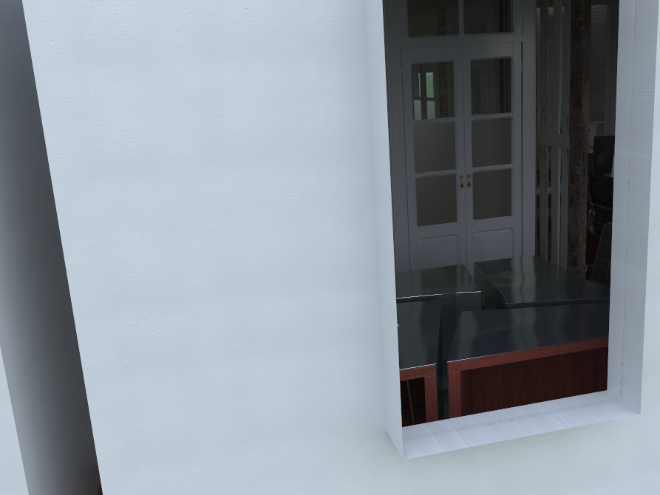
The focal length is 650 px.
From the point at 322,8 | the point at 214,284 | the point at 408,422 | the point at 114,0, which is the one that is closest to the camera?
the point at 114,0

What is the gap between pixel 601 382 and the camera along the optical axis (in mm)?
3769

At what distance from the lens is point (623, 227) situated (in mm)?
2449

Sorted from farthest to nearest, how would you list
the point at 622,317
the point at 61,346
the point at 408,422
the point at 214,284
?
the point at 408,422, the point at 61,346, the point at 622,317, the point at 214,284

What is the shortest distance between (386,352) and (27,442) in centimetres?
130

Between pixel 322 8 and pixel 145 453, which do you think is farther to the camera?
pixel 145 453

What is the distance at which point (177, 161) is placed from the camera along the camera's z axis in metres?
2.12

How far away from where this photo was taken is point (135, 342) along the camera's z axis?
224cm

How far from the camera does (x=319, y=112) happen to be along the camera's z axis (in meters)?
2.18

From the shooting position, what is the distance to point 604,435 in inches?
108

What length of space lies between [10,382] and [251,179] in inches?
41.3

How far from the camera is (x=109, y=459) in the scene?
232 cm

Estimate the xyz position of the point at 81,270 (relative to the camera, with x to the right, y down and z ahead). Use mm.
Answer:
(-805, 72, 2139)

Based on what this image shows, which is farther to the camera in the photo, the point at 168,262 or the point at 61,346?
the point at 61,346

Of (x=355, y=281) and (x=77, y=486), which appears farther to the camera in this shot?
(x=77, y=486)

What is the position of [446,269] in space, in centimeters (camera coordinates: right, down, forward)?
(81, 15, 452)

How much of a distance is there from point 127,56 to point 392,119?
338 centimetres

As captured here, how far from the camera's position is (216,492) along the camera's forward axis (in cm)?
243

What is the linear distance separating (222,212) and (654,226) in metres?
1.68

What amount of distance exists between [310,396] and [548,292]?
2.08 metres

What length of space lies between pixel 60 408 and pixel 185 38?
172 cm

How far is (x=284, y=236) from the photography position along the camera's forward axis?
225cm

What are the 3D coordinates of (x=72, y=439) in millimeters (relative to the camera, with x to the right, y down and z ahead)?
(-1162, 866, 2998)
